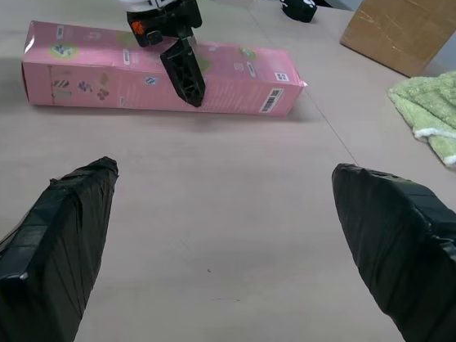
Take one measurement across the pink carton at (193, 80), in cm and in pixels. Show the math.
Physical span: about 27.1 cm
Edge pixels: (23, 61), (300, 92)
Span in the image = sqrt((300 - 23)^2 + (92 - 61)^2) = 279 px
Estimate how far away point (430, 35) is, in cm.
48.0
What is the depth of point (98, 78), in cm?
29.3
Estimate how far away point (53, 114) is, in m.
0.295
